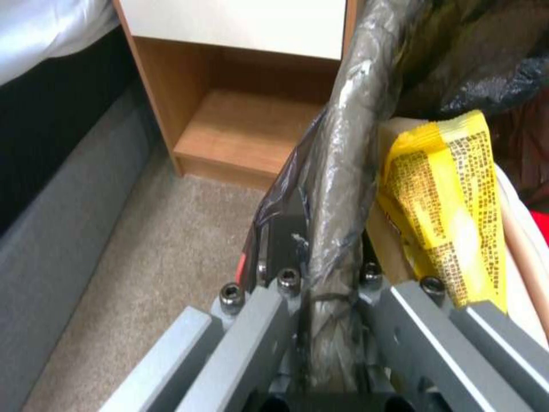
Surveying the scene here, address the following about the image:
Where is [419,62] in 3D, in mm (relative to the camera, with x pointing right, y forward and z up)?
(86, 165, 66)

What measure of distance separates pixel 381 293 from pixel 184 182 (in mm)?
645

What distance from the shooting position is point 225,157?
62.1cm

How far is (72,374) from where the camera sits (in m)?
0.492

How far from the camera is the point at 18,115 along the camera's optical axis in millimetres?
377

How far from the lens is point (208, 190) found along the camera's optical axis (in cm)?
66.9

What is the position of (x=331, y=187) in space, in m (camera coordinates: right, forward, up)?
(0.022, 0.109, 0.007)

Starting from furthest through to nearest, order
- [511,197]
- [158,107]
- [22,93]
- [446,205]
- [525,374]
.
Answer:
[158,107] > [22,93] > [511,197] > [446,205] > [525,374]

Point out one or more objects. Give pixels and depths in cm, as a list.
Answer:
- yellow wrapper [452,206]: 16.0 cm

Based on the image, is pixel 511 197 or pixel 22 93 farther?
pixel 22 93

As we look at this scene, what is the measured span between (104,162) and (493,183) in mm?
628

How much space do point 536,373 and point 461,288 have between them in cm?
9.7

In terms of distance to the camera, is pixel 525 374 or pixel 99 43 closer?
pixel 525 374

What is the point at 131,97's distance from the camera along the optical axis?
2.037 ft

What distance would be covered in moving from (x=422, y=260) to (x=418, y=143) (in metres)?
0.053

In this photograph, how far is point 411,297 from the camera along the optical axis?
3.56 inches

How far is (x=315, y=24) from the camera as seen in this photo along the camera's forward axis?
388 mm

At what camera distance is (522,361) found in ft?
0.229
